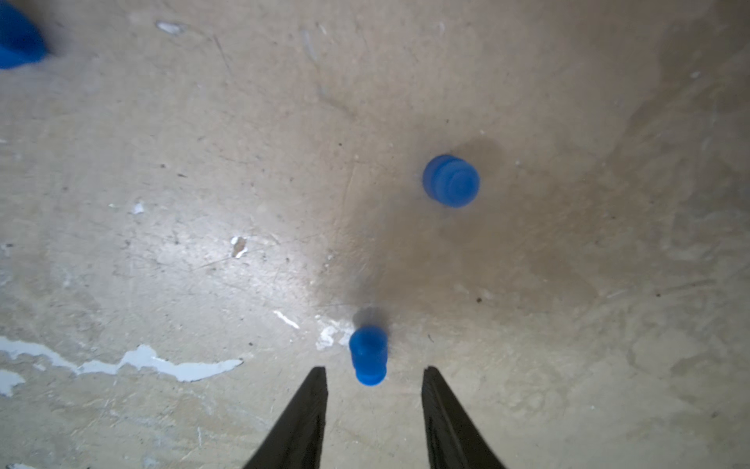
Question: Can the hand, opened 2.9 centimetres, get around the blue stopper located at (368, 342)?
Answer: yes

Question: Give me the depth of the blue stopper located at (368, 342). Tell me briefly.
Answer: The blue stopper located at (368, 342) has a depth from the camera of 4.4 inches.

